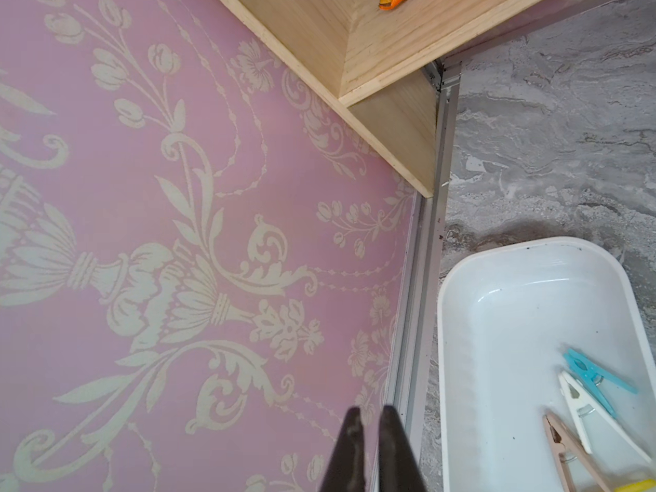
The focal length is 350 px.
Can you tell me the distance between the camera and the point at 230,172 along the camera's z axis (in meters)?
0.334

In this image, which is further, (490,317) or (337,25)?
(337,25)

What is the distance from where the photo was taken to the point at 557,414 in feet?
0.984

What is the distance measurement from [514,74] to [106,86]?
0.485m

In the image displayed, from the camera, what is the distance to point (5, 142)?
231 mm

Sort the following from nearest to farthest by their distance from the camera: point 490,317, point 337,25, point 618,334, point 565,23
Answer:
1. point 618,334
2. point 490,317
3. point 337,25
4. point 565,23

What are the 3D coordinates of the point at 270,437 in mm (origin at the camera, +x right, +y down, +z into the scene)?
(-51, 169, 352)

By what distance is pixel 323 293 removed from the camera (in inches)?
16.16

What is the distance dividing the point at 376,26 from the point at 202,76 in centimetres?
19.4

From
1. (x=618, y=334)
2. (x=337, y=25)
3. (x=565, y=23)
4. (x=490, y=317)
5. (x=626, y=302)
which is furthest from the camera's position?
(x=565, y=23)

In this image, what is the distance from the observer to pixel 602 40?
15.24 inches

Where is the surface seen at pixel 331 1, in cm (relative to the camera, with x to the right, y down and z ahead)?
(0.5, -26.8, 39.6)

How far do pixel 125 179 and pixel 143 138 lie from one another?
0.109 feet

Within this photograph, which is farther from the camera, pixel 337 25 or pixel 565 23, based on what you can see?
pixel 565 23

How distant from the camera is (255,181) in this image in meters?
0.352

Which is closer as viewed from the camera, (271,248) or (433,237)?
(271,248)

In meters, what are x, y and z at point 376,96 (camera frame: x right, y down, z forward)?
(0.064, -0.179, 0.433)

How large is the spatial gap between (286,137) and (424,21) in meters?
0.176

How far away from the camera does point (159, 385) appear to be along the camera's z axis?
286mm

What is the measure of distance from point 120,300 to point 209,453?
0.139 m

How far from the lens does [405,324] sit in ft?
1.554

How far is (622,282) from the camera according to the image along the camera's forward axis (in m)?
0.247

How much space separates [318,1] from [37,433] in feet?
1.362
